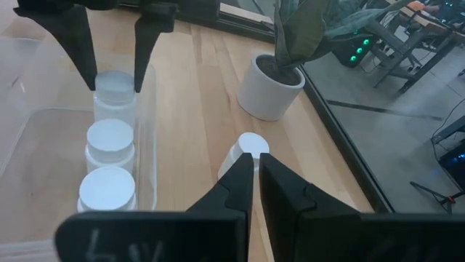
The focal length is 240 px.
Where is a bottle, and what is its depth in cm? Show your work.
Location: (113, 94)
Edge pixels: (94, 100), (135, 100)
Apparent span = 135 - 94 = 41 px
Physical span ~ 3.7 cm
Depth = focal length * physical span / apparent span = 240 * 3.7 / 41 = 21.7 cm
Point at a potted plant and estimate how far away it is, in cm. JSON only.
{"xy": [317, 24], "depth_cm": 26.1}
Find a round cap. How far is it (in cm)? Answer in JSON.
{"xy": [107, 188], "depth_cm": 16.5}
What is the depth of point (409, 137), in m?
2.650
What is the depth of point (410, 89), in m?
3.704
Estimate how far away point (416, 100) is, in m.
3.501
